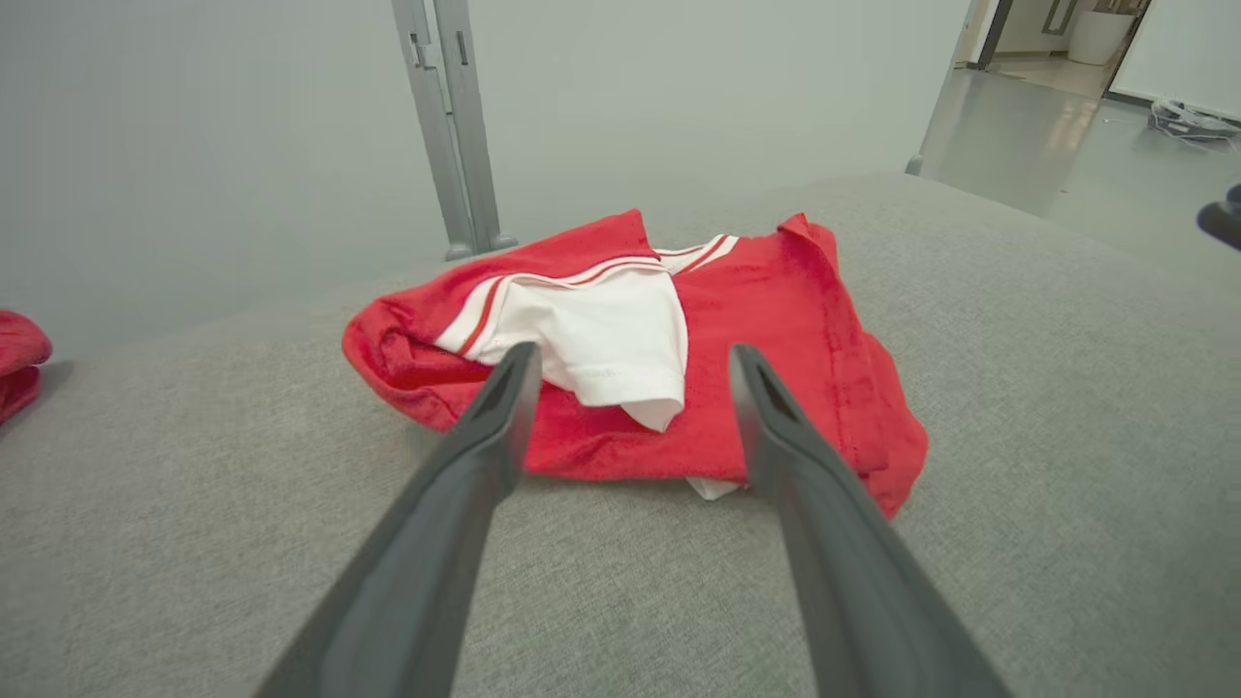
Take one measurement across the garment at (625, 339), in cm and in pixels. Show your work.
Physical size ≈ 23.4 cm
Endpoints: (365, 308), (895, 371)
Size in the image = √((895 − 365)² + (371 − 308)²) = 534 px
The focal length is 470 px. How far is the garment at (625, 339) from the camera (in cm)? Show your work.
Distance from the camera = focal length × physical size / size in the image = 470 × 23.4 / 534 = 20.6 cm
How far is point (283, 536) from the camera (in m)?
0.190
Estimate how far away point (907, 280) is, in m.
0.357
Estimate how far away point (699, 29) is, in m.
0.673
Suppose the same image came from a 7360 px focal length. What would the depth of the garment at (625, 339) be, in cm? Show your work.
Distance from the camera = focal length × physical size / size in the image = 7360 × 23.4 / 534 = 322.5 cm
